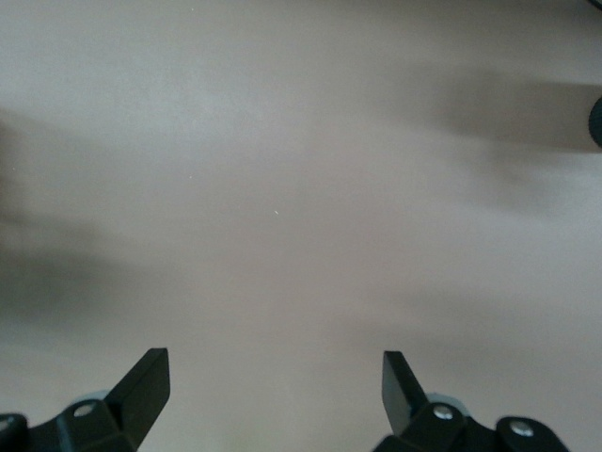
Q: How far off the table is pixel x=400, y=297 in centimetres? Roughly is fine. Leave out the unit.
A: 0
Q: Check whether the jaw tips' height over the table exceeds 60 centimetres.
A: no
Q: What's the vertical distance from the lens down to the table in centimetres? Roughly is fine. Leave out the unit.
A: 58
